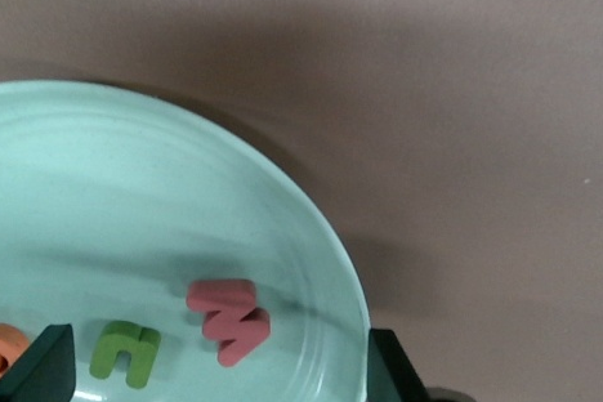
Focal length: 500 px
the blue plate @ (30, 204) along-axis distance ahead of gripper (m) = 0.020
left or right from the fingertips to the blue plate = left
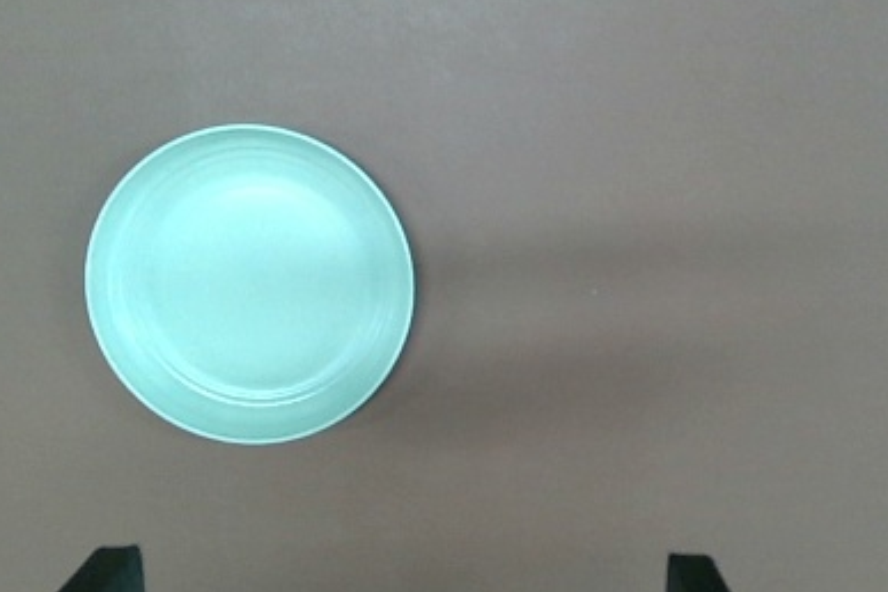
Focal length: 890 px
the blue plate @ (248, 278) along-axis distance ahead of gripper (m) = 0.399
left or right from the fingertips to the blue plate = left
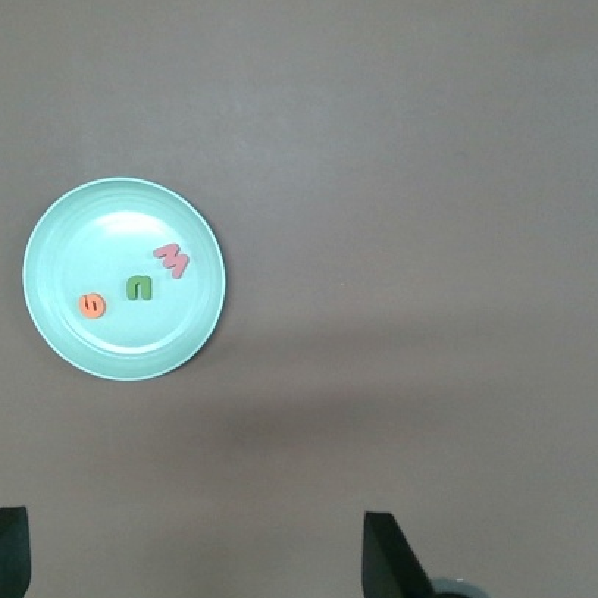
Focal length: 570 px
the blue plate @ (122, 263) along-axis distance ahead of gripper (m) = 0.418
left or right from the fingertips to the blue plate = left
